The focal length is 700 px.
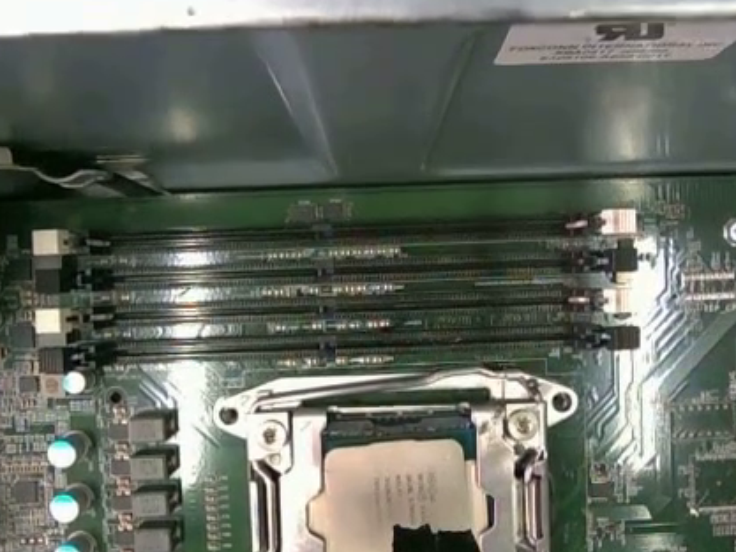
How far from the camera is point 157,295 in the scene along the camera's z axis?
200 mm

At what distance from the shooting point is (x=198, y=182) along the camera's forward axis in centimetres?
19.6

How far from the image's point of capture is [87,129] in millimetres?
147

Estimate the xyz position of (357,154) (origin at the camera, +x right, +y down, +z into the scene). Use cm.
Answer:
(-0.2, -2.8, 16.0)

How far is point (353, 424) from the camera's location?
0.195 meters

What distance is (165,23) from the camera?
0.049 m

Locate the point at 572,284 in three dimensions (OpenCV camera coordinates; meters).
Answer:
(0.058, 0.002, 0.195)

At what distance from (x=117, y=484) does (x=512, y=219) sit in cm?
13.6

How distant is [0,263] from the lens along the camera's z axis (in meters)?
0.203

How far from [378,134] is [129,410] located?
0.115 meters

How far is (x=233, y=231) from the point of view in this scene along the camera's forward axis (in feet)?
0.654

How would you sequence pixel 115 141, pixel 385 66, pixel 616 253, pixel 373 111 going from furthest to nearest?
pixel 616 253 > pixel 115 141 > pixel 373 111 > pixel 385 66

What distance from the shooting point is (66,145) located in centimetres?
16.1

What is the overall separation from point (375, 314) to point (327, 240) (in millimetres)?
25

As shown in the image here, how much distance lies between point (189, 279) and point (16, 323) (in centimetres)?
5.2

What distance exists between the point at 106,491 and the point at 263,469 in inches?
1.85

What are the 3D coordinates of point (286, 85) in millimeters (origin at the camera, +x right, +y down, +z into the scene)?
(-13, -30, 112)

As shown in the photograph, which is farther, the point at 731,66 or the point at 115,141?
the point at 115,141

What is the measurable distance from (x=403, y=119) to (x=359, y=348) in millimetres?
88

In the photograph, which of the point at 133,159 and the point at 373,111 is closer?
the point at 373,111

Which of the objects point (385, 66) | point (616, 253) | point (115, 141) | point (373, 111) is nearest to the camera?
point (385, 66)

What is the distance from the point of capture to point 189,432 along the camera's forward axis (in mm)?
201

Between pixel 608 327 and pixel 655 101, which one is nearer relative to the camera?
pixel 655 101
